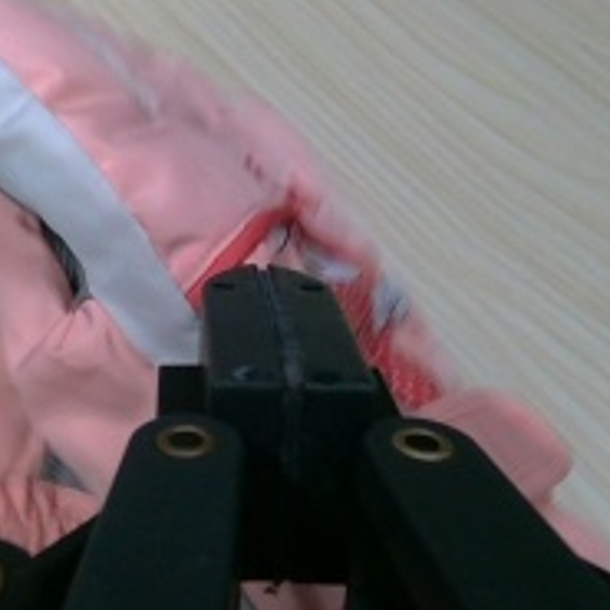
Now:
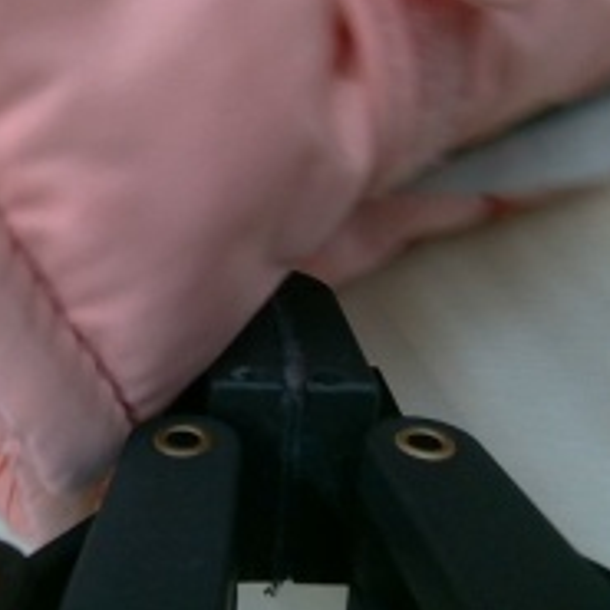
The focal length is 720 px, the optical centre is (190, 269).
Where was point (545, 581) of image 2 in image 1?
on the gripper
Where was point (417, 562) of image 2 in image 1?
on the gripper
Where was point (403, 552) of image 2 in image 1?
on the gripper
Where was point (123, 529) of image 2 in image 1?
on the gripper
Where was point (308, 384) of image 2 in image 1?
on the gripper
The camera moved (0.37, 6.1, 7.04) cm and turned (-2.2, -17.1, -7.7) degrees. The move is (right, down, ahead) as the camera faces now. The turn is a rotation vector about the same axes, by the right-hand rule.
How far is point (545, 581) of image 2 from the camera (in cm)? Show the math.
In image 1: it moves with the camera, so can't triangulate
Estimated depth ≈ 5.2 cm
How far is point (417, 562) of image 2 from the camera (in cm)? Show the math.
In image 1: it moves with the camera, so can't triangulate
Estimated depth ≈ 5.8 cm
